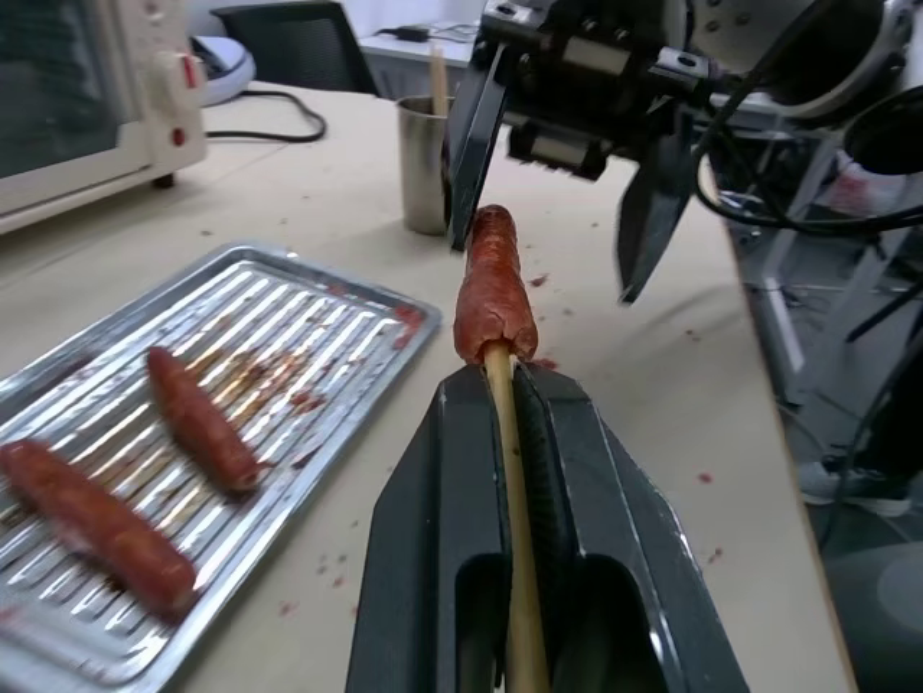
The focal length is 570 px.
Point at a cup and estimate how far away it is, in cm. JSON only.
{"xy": [421, 130], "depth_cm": 36.8}
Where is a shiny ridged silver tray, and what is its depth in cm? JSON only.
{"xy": [296, 347], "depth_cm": 28.2}
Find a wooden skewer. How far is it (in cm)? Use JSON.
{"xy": [527, 667], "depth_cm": 6.3}
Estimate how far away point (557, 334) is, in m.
0.315
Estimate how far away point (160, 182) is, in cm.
44.3
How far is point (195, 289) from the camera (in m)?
0.316
